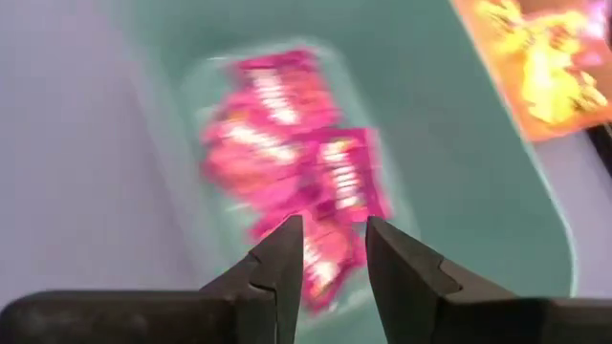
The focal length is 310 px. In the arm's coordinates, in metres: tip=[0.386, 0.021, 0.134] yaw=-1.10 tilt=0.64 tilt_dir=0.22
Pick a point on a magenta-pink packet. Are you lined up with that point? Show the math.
Magenta-pink packet: pixel (281, 76)
Where the gripper would land if lowered vertically: (290, 241)
Offset right in the picture: about -0.011 m
Offset up in the picture: about 0.140 m
Picture right, in the arm's axes = (cos(yaw), sin(yaw)) = (cos(-1.10), sin(-1.10)) = (0.454, -0.891)
Picture up, in the arm's axes = (-sin(yaw), cos(yaw)) = (0.891, 0.454)
Move = offset right * picture right + offset up * picture up = -0.011 * (0.454, -0.891) + 0.140 * (0.891, 0.454) = (0.120, 0.073) m
New position = tip + move = (0.386, 0.021) + (0.120, 0.073) = (0.506, 0.094) m
Distance to move = sqrt(0.120^2 + 0.073^2) = 0.140 m
Lined up (within 0.02 m)? 0.140 >= 0.02, so no
